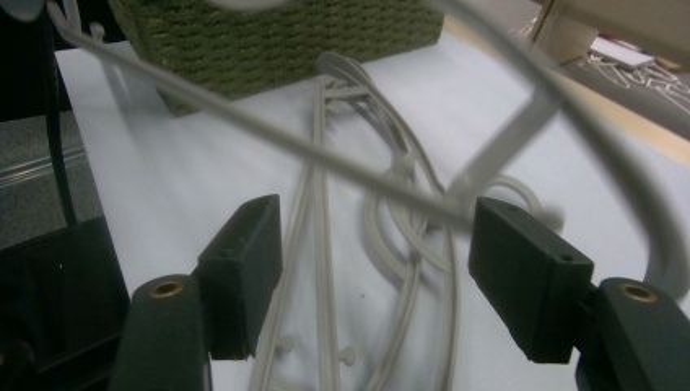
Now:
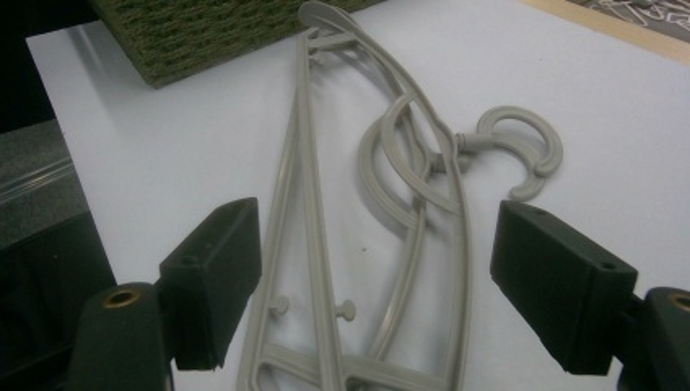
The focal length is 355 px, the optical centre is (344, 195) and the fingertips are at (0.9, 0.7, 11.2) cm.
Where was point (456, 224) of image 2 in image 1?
[447, 281]
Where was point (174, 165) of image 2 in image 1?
[192, 194]
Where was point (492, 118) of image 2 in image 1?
[485, 183]
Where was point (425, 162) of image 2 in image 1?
[422, 220]
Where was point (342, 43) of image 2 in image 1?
[355, 95]
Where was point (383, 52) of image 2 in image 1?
[390, 108]
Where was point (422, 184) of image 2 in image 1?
[419, 241]
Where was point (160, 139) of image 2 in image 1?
[179, 167]
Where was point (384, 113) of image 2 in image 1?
[389, 165]
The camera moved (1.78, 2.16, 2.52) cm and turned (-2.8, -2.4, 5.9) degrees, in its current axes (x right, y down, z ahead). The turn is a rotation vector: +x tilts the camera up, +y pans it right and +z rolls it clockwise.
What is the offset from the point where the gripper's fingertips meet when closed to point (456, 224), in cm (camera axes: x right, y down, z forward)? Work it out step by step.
Match in image 1: (447, 281)
Lens distortion: small
Corrected for the turn = (447, 281) rotated by (2.8, 2.4, -5.9) degrees = (470, 252)
Disparity in y = 252 − 224 = 28 px
Pixels from centre = 252 − 195 = 57 px
Depth = (focal length × move down − pixels from centre × move ahead) ÷ disparity = (355 × 2.16 − 57 × 2.52) ÷ 28 = (766.8 − 143.64) ÷ 28 = 623.16 ÷ 28 = 22.3 cm
Right of the camera = (x − centre x) × depth ÷ focal length = (456 − 344) × 22.3 ÷ 355 = 7.0 cm
Down from the camera = (y − centre y) × depth ÷ focal length = (224 − 195) × 22.3 ÷ 355 = 1.8 cm
From the fingertips = (right, down, depth) − fingertips = (7.0, 1.8, 22.3) − (0.9, 0.7, 11.2) = (6.1, 1.1, 11.1) cm
Between the fingers? no
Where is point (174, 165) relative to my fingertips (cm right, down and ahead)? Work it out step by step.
Match in image 1: (192, 194)
Lens distortion: small
Corrected for the turn = (192, 194) rotated by (2.8, 2.4, -5.9) degrees = (209, 191)
Disparity in x = 209 − 174 = 35 px
Pixels from centre = 209 − 344 = -135 px
Depth = (focal length × move right − pixels from centre × move ahead) ÷ disparity = (355 × 1.78 − (-135) × 2.52) ÷ 35 = (631.9 − (-340.2)) ÷ 35 = 972.1 ÷ 35 = 27.8 cm
Right of the camera = (x − centre x) × depth ÷ focal length = (174 − 344) × 27.8 ÷ 355 = -13.3 cm
Down from the camera = (y − centre y) × depth ÷ focal length = (165 − 195) × 27.8 ÷ 355 = -2.3 cm
From the fingertips = (right, down, depth) − fingertips = (-13.3, -2.3, 27.8) − (0.9, 0.7, 11.2) = (-14.2, -3.0, 16.6) cm
Between the fingers? no
